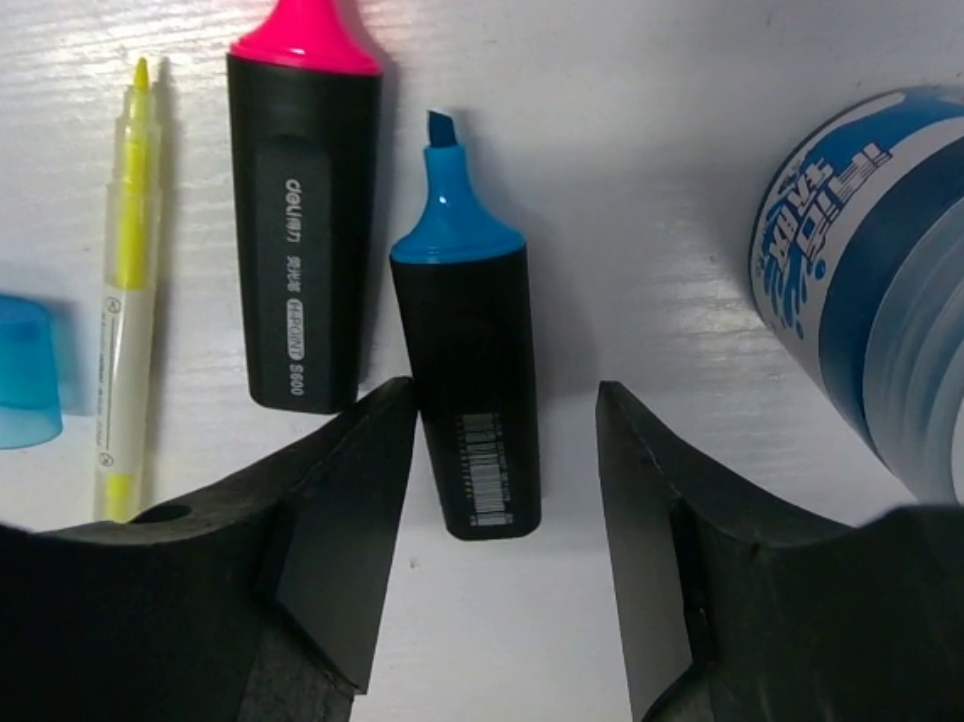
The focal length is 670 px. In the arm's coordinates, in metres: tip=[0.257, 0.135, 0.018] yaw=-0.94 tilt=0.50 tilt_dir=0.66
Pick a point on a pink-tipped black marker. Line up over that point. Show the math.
Pink-tipped black marker: at (305, 230)
Spot straight below the gripper: (502, 396)
Offset right in the image ≈ -0.036 m
Offset up in the image ≈ 0.040 m
Image right, in the arm's axes = (cos(yaw), sin(yaw)) = (cos(-0.94), sin(-0.94)) = (0.590, -0.808)
Image up, in the arm's axes = (-sin(yaw), cos(yaw)) = (0.808, 0.590)
Move = offset right * image right + offset up * image up = -0.036 * (0.590, -0.808) + 0.040 * (0.808, 0.590) = (0.011, 0.053) m
New position = tip + move = (0.257, 0.135) + (0.011, 0.053) = (0.268, 0.188) m
Length of the move = sqrt(0.011^2 + 0.053^2) = 0.054 m
Lined up before moving (within 0.02 m)? 0.054 >= 0.02, so no
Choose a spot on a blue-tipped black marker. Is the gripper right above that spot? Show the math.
Blue-tipped black marker: at (469, 367)
Spot straight below the gripper: (502, 396)
Offset right in the image ≈ -0.006 m
Offset up in the image ≈ 0.012 m
Image right, in the arm's axes = (cos(yaw), sin(yaw)) = (cos(-0.94), sin(-0.94)) = (0.590, -0.808)
Image up, in the arm's axes = (-sin(yaw), cos(yaw)) = (0.808, 0.590)
Move = offset right * image right + offset up * image up = -0.006 * (0.590, -0.808) + 0.012 * (0.808, 0.590) = (0.006, 0.012) m
New position = tip + move = (0.257, 0.135) + (0.006, 0.012) = (0.263, 0.147) m
Length of the move = sqrt(0.006^2 + 0.012^2) = 0.013 m
Lined up (within 0.02 m)? 0.013 < 0.02, so yes
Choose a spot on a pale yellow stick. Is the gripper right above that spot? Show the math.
Pale yellow stick: at (129, 301)
Spot straight below the gripper: (502, 396)
Offset right in the image ≈ -0.080 m
Offset up in the image ≈ 0.023 m
Image right, in the arm's axes = (cos(yaw), sin(yaw)) = (cos(-0.94), sin(-0.94)) = (0.590, -0.808)
Image up, in the arm's axes = (-sin(yaw), cos(yaw)) = (0.808, 0.590)
Move = offset right * image right + offset up * image up = -0.080 * (0.590, -0.808) + 0.023 * (0.808, 0.590) = (-0.029, 0.078) m
New position = tip + move = (0.257, 0.135) + (-0.029, 0.078) = (0.228, 0.213) m
Length of the move = sqrt((-0.029)^2 + 0.078^2) = 0.083 m
Lined up (within 0.02 m)? 0.083 >= 0.02, so no
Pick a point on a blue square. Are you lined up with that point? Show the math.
Blue square: at (12, 371)
Spot straight below the gripper: (502, 396)
Offset right in the image ≈ -0.105 m
Offset up in the image ≈ 0.009 m
Image right, in the arm's axes = (cos(yaw), sin(yaw)) = (cos(-0.94), sin(-0.94)) = (0.590, -0.808)
Image up, in the arm's axes = (-sin(yaw), cos(yaw)) = (0.808, 0.590)
Move = offset right * image right + offset up * image up = -0.105 * (0.590, -0.808) + 0.009 * (0.808, 0.590) = (-0.055, 0.090) m
New position = tip + move = (0.257, 0.135) + (-0.055, 0.090) = (0.202, 0.225) m
Length of the move = sqrt((-0.055)^2 + 0.090^2) = 0.105 m
Lined up (within 0.02 m)? 0.105 >= 0.02, so no
